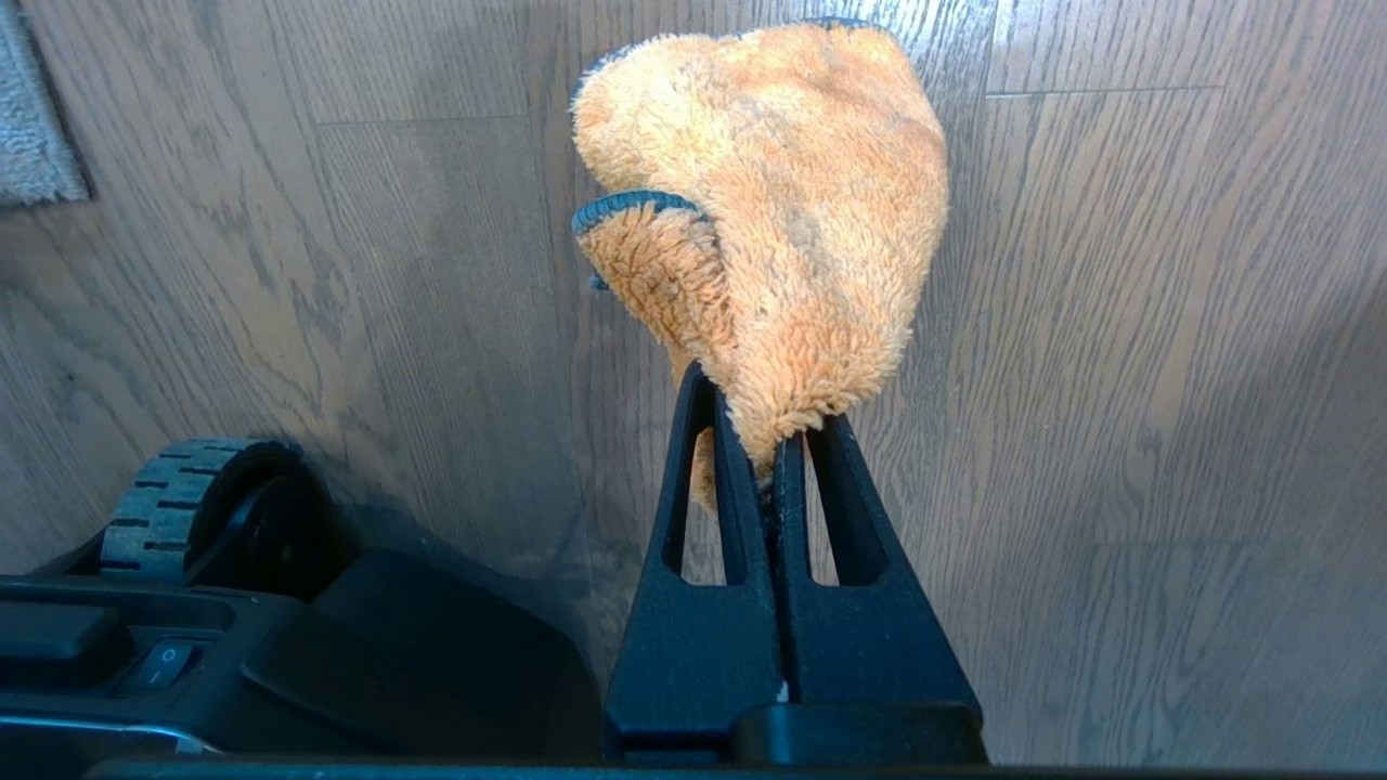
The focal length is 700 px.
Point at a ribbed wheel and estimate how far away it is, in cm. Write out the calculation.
Location: (176, 507)
Edges: (150, 459), (217, 534)
Size in the image = √((217 - 150)² + (534 - 459)²) = 101 px
Actual size ≈ 6.0 cm
Distance from the camera = focal length × actual size / size in the image = 700 × 6.0 / 101 = 41.6 cm
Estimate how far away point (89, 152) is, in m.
0.406
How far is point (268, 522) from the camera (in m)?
0.457
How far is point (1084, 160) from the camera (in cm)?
37.6
